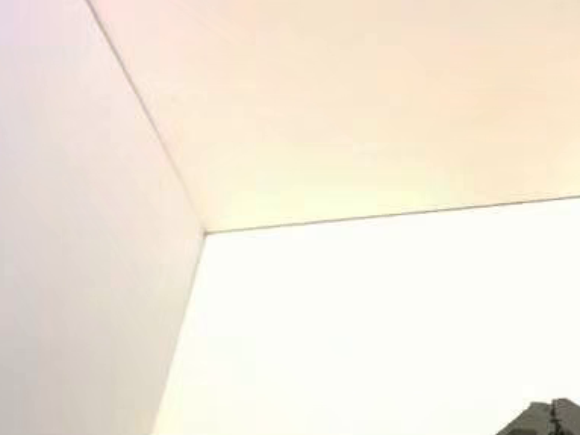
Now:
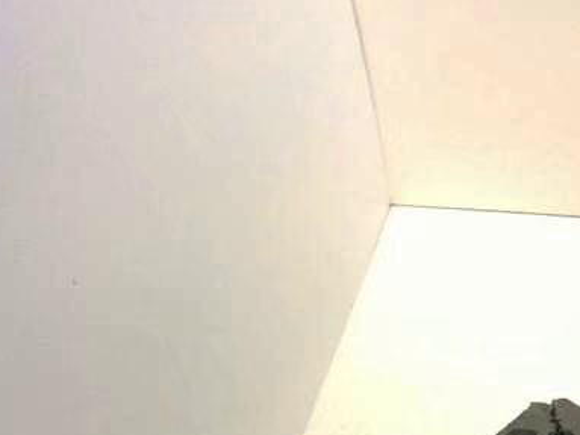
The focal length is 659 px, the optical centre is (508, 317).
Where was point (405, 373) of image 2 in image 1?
[241, 406]
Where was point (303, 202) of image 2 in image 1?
[86, 247]
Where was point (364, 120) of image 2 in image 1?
[153, 149]
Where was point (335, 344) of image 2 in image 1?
[162, 390]
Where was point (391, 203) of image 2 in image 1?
[205, 232]
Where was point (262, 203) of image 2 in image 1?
[26, 258]
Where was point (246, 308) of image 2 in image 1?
[26, 374]
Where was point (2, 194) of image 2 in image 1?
out of view
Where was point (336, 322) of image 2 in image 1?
[159, 366]
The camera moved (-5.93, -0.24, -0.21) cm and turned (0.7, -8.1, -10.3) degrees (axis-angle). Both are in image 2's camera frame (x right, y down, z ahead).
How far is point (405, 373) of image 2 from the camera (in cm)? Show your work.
Match in image 1: (241, 406)
Lens distortion: small
With the camera's turn undone = (241, 406) rotated by (-0.7, 8.1, 10.3) degrees = (332, 371)
Disparity in x = 332 − 405 = -73 px
Pixels from centre = 332 − 508 = -176 px
Depth = (focal length × move right − pixels from centre × move ahead) / disparity = (659 × (-5.93) − (-176) × (-0.21)) / (-73) = (-3907.87 − 36.96) / (-73) = -3944.83 / (-73) = 54.0 cm
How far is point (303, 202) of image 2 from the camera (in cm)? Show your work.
Match in image 1: (86, 247)
Lens distortion: too large to triangulate
Depth by eye ≈ 48.4 cm
